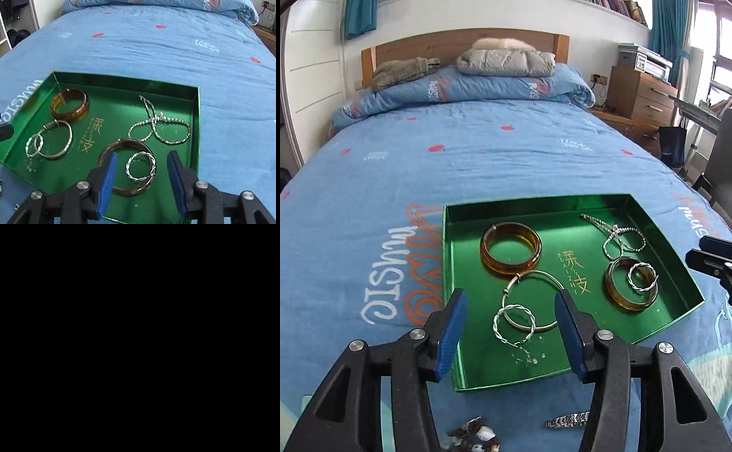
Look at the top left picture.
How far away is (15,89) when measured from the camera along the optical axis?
13.33 inches

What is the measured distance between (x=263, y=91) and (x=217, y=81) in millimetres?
132

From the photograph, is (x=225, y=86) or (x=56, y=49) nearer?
(x=225, y=86)

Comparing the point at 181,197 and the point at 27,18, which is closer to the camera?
the point at 181,197

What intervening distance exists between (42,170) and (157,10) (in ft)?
3.173

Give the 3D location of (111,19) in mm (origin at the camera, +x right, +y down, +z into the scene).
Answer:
(-134, -460, 694)

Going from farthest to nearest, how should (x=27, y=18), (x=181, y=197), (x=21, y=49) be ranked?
(x=27, y=18)
(x=21, y=49)
(x=181, y=197)

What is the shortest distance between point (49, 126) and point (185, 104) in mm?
234

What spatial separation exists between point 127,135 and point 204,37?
0.497 m

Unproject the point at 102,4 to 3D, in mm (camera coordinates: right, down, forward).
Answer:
(-294, -861, 1051)

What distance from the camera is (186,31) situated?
0.551 m

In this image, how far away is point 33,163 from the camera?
0.652ft

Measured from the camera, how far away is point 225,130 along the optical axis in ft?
0.758

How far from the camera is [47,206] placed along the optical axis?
0.062 metres

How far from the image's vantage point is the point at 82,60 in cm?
39.8

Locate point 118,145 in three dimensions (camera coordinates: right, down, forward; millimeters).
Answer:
(-25, 45, 211)

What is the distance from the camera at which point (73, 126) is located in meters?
0.244

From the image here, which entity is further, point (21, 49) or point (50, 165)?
point (21, 49)

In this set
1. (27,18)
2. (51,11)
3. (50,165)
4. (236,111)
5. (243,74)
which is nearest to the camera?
(50,165)

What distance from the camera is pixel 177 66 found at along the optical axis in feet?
1.204

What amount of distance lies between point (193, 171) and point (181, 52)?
403mm

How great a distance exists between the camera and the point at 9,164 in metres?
0.193

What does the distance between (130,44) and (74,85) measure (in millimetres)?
233
